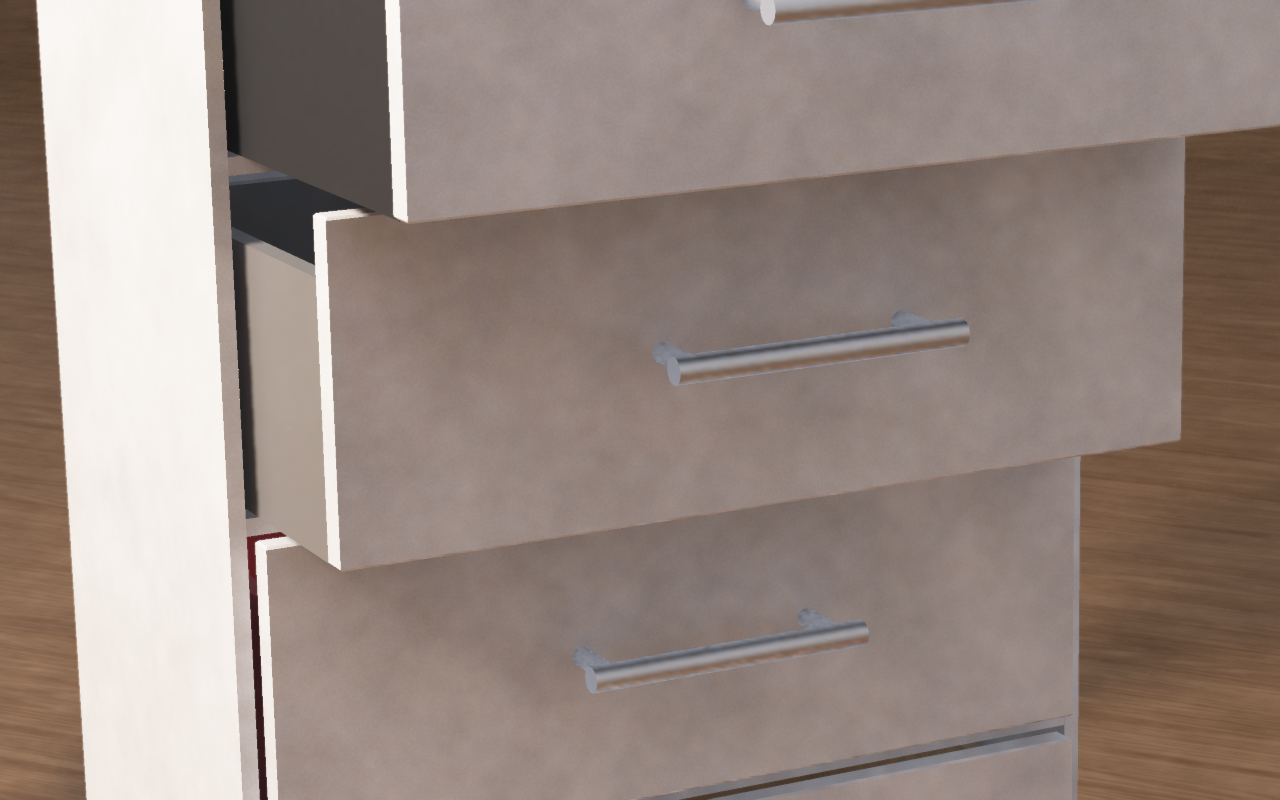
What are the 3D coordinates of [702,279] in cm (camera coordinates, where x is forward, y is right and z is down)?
(134.4, 2.4, -4.6)

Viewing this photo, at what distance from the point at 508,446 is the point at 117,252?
9.04 inches

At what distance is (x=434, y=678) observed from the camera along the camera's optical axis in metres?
1.416

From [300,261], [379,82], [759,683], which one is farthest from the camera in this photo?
[759,683]

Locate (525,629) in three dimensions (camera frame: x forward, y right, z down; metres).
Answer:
(1.430, -0.046, 0.092)

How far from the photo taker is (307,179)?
4.220 feet

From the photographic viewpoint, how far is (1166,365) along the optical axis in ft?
4.753

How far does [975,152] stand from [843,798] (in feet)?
1.127

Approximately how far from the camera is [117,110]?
1.436 meters

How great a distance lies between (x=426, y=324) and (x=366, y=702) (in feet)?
0.610

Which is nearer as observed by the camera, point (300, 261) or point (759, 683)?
point (300, 261)

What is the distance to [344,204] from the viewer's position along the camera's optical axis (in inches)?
59.24

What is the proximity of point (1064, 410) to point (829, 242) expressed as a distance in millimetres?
135

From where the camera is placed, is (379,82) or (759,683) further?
(759,683)

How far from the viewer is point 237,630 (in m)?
1.386

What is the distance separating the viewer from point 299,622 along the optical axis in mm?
1385

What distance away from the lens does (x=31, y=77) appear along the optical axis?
5500 mm

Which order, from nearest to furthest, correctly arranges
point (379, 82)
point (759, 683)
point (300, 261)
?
point (379, 82)
point (300, 261)
point (759, 683)

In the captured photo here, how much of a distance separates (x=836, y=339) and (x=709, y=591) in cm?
17.0

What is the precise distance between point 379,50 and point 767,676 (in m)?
0.391

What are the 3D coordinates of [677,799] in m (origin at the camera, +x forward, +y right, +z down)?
(1.493, 0.016, 0.168)

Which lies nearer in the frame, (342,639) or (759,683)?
(342,639)

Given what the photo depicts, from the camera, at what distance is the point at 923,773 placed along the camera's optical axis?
153.3 cm
